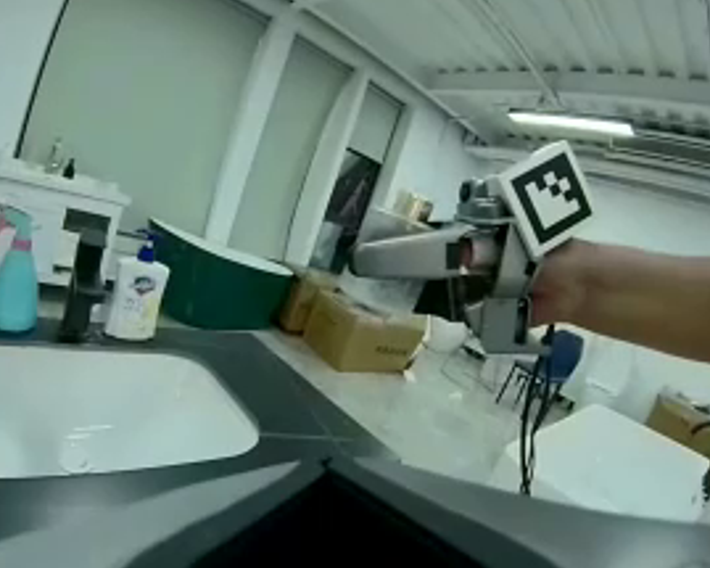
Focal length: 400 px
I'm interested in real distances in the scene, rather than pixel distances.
The spot at (576, 471) and the spot at (389, 418) are 139 cm apart.
The camera is separated from the spot at (376, 99) by 412 cm.
The spot at (162, 101) sits 273 cm from the camera.
The z-distance from the camera to the spot at (576, 471) is 127 cm.
The distance separating the spot at (376, 99) and the spot at (38, 157) is roughly 332 cm.
Looking through the camera, the spot at (389, 418) is about 252 cm away.
